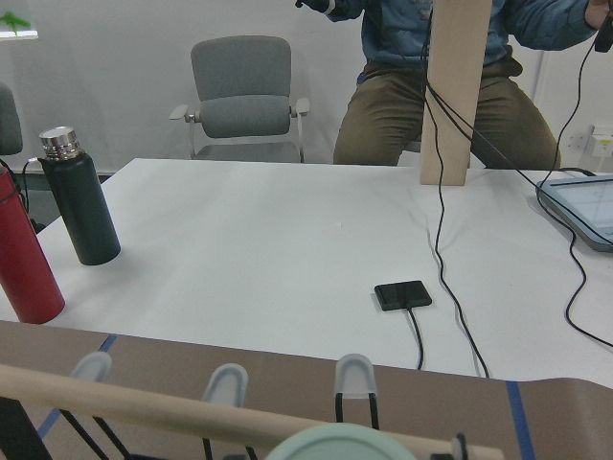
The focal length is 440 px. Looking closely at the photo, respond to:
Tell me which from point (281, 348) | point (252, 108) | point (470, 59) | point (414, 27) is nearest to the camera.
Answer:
point (281, 348)

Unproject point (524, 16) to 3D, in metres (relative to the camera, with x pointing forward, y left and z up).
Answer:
(1.134, -0.558, 0.551)

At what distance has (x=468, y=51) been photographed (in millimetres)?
818

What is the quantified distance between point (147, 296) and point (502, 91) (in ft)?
3.36

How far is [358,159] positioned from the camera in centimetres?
113.1

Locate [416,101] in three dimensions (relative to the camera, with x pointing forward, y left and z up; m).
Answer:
(1.208, -0.298, 0.355)

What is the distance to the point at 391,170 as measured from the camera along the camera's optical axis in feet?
3.40

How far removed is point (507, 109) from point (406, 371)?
3.055 ft

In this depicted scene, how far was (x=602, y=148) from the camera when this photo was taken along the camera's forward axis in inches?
80.71

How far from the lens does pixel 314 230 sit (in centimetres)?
83.4

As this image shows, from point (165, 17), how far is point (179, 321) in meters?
1.92

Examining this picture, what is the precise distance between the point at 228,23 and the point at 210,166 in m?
1.27

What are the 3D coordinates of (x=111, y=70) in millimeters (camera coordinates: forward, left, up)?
(2294, 1007, 835)

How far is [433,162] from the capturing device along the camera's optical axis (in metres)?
0.94

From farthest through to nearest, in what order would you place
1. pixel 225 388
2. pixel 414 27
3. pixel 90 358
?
pixel 414 27, pixel 90 358, pixel 225 388

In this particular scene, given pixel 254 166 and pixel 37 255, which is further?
pixel 254 166

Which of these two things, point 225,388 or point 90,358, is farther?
point 90,358

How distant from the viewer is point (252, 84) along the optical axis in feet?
6.58

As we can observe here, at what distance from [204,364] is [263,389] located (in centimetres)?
6.9

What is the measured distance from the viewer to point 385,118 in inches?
45.82

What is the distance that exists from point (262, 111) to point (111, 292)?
1.46m

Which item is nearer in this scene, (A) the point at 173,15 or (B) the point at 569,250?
(B) the point at 569,250

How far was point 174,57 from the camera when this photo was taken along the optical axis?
7.230 feet
